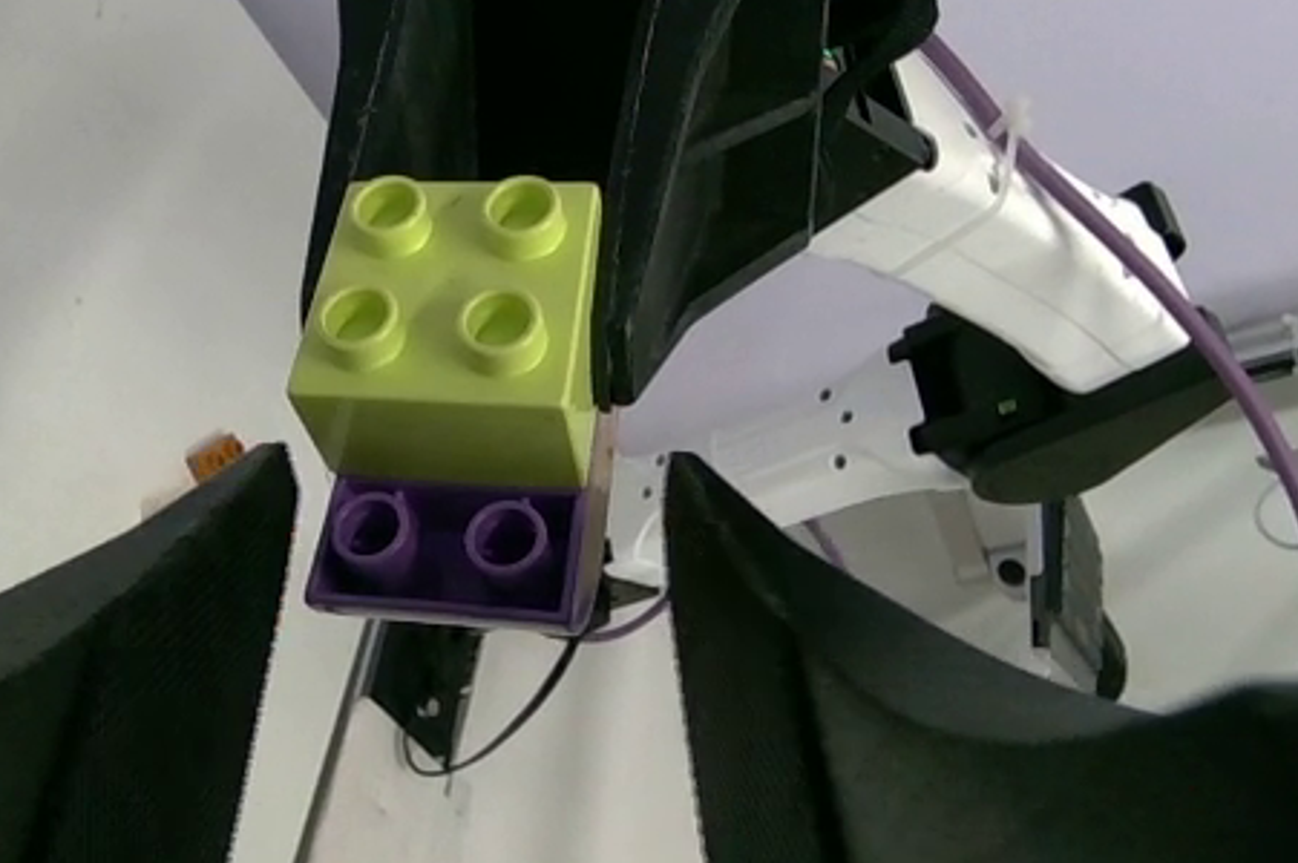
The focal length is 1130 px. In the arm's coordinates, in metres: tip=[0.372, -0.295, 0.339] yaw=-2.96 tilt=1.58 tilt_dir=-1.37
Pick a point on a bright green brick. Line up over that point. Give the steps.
Bright green brick: at (441, 366)
Where the gripper would land: (472, 466)
Gap right in the image ≈ -0.027 m
Gap up in the image ≈ -0.008 m (measured in the arm's xy plane; from this camera angle, the point appears above the landing spot)
Image right, in the arm's axes = (cos(yaw), sin(yaw)) = (cos(-2.96), sin(-2.96)) = (-0.984, -0.181)
Image up, in the arm's axes = (-sin(yaw), cos(yaw)) = (0.181, -0.984)
Move = gap right × image right + gap up × image up = -0.027 × (-0.984, -0.181) + (-0.008) × (0.181, -0.984) = (0.025, 0.013) m
New position = tip + move = (0.372, -0.295) + (0.025, 0.013) = (0.397, -0.282) m
Length of the move = √(0.025² + 0.013²) = 0.028 m
Lined up before the move (within 0.02 m)? 0.028 ≥ 0.02, so no
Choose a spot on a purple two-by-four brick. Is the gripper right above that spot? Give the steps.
Purple two-by-four brick: at (421, 553)
Where the gripper would land: (472, 466)
Gap right in the image ≈ -0.008 m
Gap up in the image ≈ -0.017 m
Image right, in the arm's axes = (cos(yaw), sin(yaw)) = (cos(-2.96), sin(-2.96)) = (-0.984, -0.181)
Image up, in the arm's axes = (-sin(yaw), cos(yaw)) = (0.181, -0.984)
Move = gap right × image right + gap up × image up = -0.008 × (-0.984, -0.181) + (-0.017) × (0.181, -0.984) = (0.005, 0.018) m
New position = tip + move = (0.372, -0.295) + (0.005, 0.018) = (0.377, -0.277) m
Length of the move = √(0.005² + 0.018²) = 0.019 m
Lined up (within 0.02 m)? 0.019 < 0.02, so yes
